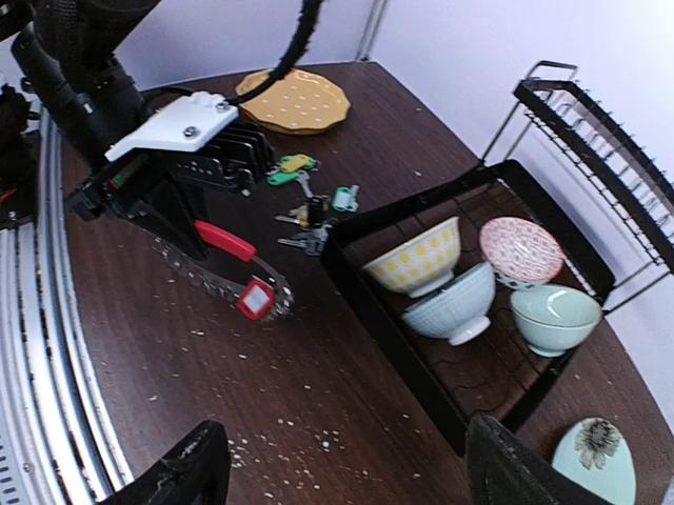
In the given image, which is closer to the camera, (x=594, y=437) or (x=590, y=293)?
(x=594, y=437)

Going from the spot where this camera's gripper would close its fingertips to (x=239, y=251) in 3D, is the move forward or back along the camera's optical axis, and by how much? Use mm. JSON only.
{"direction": "forward", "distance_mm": 142}

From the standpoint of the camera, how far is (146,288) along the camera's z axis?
0.35 m

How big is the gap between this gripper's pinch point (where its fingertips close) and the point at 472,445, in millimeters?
36

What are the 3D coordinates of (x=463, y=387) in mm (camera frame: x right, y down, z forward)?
(135, 152, 359)

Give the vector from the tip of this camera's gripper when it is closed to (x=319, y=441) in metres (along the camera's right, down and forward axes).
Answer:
(-0.023, 0.131, 0.221)

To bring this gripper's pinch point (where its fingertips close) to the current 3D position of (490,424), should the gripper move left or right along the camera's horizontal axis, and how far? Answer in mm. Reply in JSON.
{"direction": "right", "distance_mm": 38}

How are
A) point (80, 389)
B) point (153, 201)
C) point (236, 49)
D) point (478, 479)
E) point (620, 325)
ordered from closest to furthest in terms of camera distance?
point (478, 479), point (153, 201), point (80, 389), point (620, 325), point (236, 49)

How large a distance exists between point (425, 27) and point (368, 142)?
1.071ft

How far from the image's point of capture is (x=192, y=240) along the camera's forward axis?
233 mm

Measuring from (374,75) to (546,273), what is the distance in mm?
569

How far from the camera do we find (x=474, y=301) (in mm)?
322

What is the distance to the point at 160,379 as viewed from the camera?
0.998ft

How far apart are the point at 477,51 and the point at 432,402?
60.9 cm

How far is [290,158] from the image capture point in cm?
51.2

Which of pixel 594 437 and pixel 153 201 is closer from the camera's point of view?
pixel 153 201

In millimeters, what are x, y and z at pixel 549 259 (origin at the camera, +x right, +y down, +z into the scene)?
(282, 13, 430)

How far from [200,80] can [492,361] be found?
0.67m

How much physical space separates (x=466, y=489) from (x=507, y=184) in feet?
1.62

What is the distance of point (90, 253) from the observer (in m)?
0.35

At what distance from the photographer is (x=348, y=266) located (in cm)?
35.0

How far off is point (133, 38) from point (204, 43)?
0.489ft

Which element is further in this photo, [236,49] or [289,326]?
[236,49]

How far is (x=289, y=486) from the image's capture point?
28.0 centimetres

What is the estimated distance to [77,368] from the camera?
282 mm

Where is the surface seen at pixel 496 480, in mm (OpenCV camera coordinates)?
(39, 58, 71)

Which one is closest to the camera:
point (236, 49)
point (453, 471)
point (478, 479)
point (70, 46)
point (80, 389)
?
point (478, 479)
